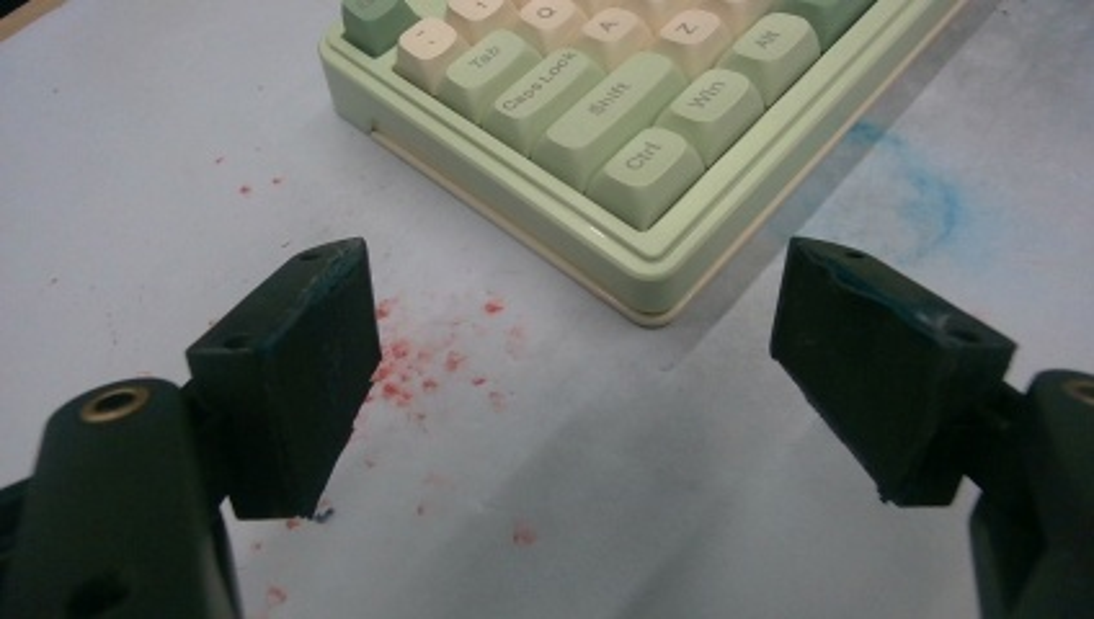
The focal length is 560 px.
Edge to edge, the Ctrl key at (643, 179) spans 2.3cm.
